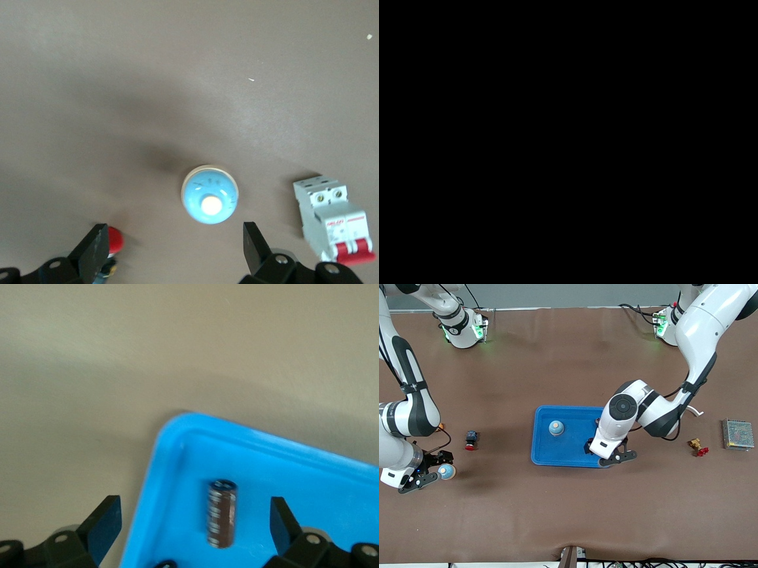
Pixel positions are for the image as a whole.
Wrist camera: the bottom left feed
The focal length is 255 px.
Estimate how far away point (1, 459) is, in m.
0.264
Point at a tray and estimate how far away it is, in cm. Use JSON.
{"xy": [327, 497], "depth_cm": 27.8}
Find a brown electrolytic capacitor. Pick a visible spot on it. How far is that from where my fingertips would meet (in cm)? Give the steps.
Where the fingertips would meet: at (195, 510), depth ~ 16.4 cm
Brown electrolytic capacitor: at (222, 513), depth ~ 25.0 cm
Ahead = object depth - fingertip depth = 25.0 - 16.4 = 8.6 cm
Right of the fingertips ~ 2.1 cm
Down from the fingertips ~ 3.6 cm
Straight-line distance = sqrt(ahead**2 + right**2 + down**2) = sqrt(8.6**2 + 2.1**2 + 3.6**2) = 9.6 cm
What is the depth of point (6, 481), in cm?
26.6
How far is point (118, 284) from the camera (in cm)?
24.8
